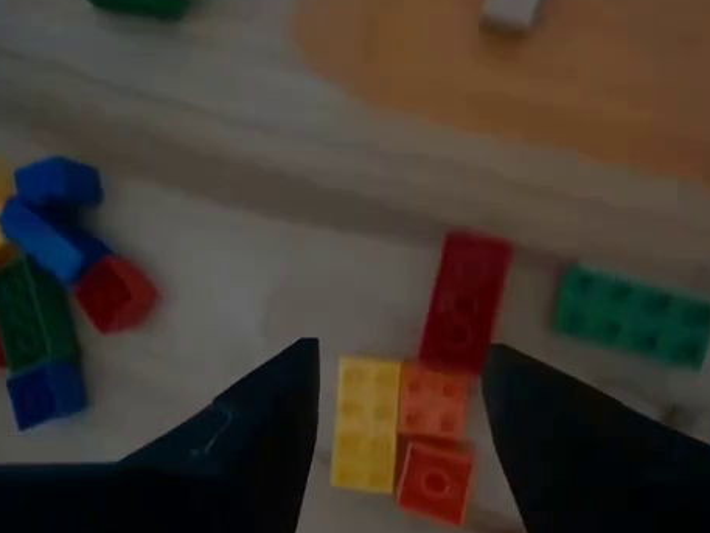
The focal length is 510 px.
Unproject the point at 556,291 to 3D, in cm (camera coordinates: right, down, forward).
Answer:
(10.0, 1.2, 25.0)

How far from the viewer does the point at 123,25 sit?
32.2cm

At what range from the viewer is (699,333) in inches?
8.47

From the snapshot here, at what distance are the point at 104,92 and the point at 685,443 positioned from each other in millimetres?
354

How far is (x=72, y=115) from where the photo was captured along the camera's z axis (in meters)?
0.327

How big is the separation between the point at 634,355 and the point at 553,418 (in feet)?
0.642

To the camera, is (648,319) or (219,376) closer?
(648,319)

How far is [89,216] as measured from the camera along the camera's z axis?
1.042 ft

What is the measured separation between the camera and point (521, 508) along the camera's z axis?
8.6 centimetres

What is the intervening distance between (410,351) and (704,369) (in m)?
0.137

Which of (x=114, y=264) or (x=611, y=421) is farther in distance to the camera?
(x=114, y=264)

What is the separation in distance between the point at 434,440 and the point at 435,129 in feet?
0.523

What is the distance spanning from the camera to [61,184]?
0.939 feet

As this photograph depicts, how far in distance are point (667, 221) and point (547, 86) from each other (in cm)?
8.9

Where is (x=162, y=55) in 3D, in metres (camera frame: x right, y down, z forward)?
(-0.119, -0.131, 0.314)

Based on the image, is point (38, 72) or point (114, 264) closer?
point (114, 264)

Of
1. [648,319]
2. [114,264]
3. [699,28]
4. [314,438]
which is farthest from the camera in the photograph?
[114,264]

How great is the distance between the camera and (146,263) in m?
0.306

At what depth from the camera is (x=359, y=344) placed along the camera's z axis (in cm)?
27.1

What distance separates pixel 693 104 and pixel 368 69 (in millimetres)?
163

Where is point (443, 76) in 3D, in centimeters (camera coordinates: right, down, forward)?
(4.7, -10.1, 27.1)

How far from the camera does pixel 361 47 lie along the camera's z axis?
0.283m

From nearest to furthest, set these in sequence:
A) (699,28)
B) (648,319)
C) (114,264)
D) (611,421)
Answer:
(611,421), (648,319), (699,28), (114,264)
